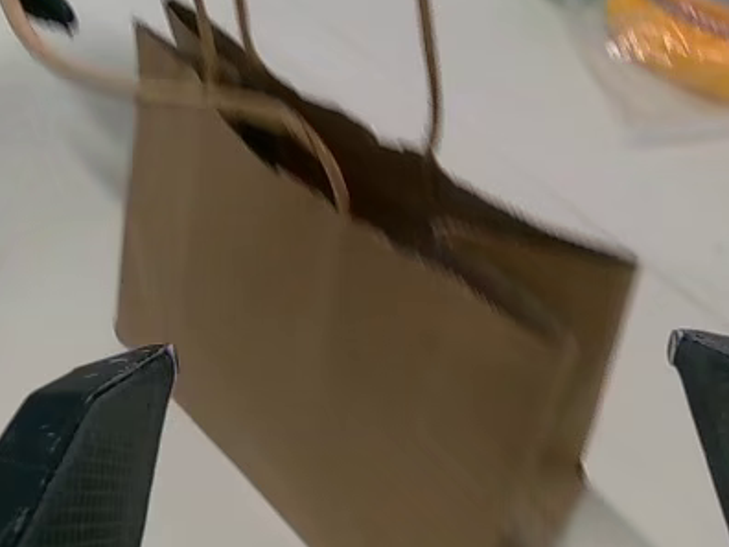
Camera distance of the surface at (140, 437)? Measure in centimeters.

about 8.7 cm

how far away is the surface at (665, 58) from the camera in this shot
Measure in centimeters.

about 51.0 cm

How far back from the lens is the surface at (694, 354)? Measure in centimeters.

about 9.8 cm

Depth check: is the surface at (32, 175) in front of the surface at (221, 249) from the camera's point of view? Yes or no?

no

If I'm looking through this camera, how far away is the surface at (685, 58)? Measure in centimeters.

about 50.1 cm

camera to the surface at (137, 256) distance pls
Measure in centimeters.

about 29.4 cm

